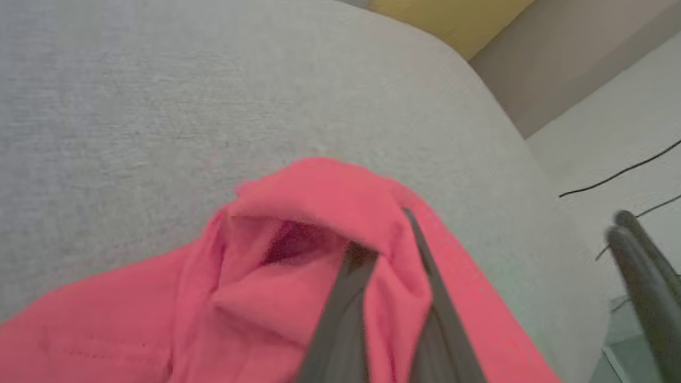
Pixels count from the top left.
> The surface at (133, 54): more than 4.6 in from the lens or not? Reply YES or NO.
YES
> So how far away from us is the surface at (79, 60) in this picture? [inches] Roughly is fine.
8 in
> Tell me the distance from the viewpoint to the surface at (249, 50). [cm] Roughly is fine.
29 cm
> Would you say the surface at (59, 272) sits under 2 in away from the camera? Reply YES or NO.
NO
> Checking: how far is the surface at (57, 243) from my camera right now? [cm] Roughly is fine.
15 cm
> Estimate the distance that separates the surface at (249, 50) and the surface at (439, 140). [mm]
199 mm
